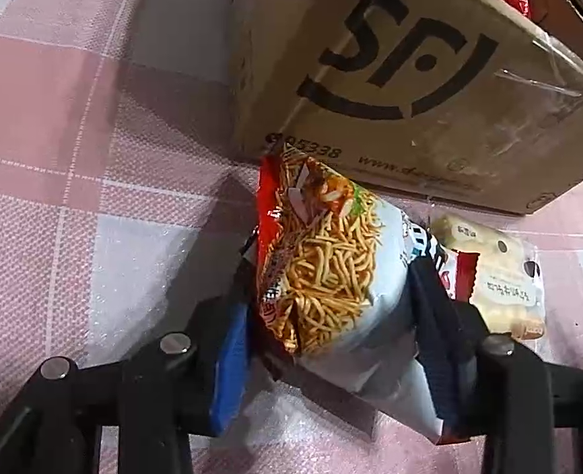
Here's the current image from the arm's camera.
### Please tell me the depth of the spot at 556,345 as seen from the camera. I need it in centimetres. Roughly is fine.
Roughly 21 cm.

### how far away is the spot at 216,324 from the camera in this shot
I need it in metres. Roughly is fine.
Roughly 0.09 m.

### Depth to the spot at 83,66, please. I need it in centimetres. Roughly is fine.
Roughly 17 cm from the viewpoint.

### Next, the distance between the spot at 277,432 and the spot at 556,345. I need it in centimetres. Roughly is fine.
The distance is about 18 cm.

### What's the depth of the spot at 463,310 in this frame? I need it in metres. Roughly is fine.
It's roughly 0.09 m from the lens.

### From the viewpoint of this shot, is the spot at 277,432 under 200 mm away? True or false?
true

